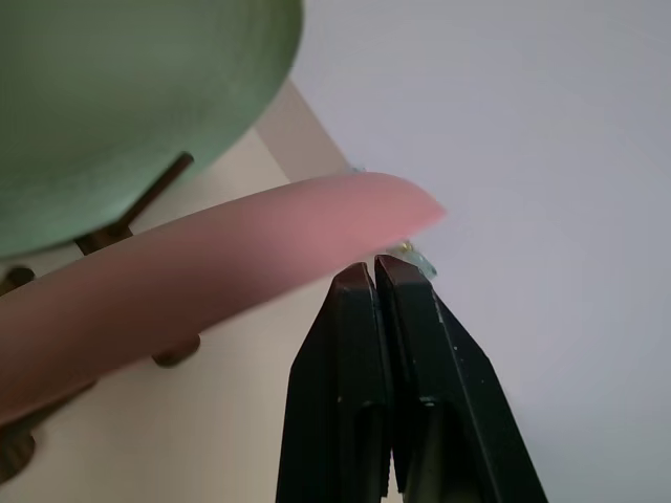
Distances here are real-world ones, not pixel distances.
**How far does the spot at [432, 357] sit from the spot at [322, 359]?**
17 millimeters

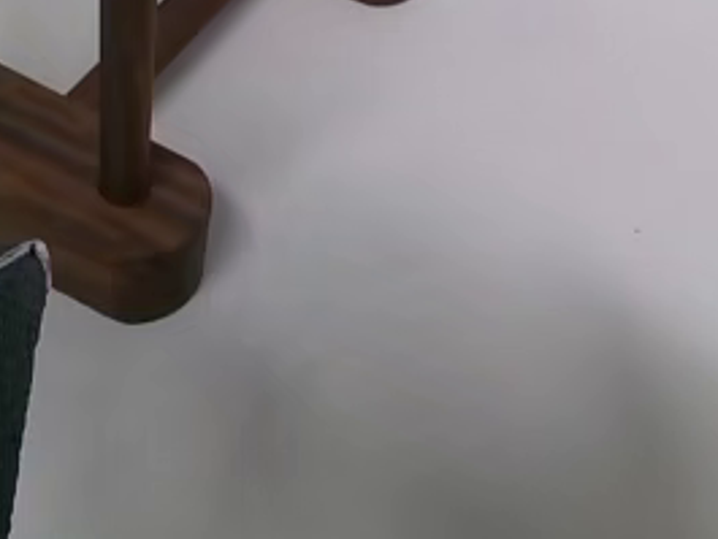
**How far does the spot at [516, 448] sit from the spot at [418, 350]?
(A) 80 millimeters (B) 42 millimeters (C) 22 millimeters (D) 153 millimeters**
(C) 22 millimeters

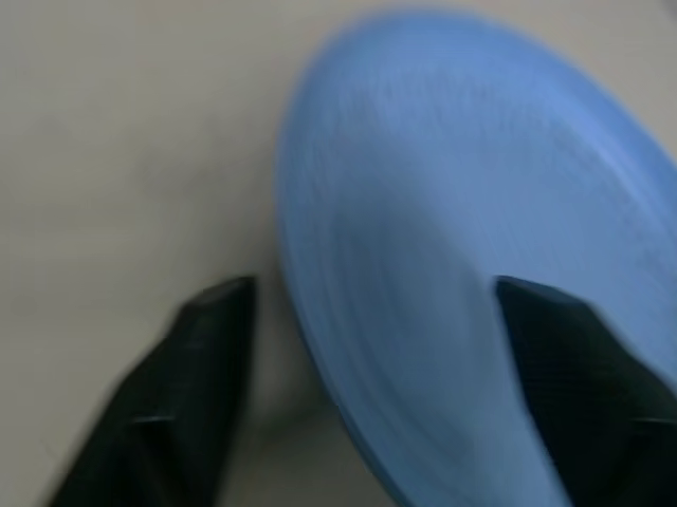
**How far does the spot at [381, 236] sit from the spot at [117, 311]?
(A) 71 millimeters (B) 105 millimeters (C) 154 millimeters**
(A) 71 millimeters

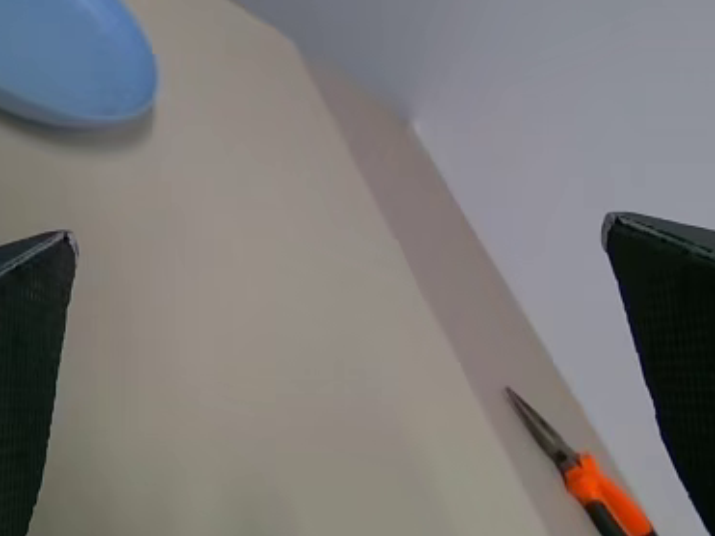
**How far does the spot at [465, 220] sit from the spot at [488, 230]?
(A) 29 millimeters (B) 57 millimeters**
(A) 29 millimeters

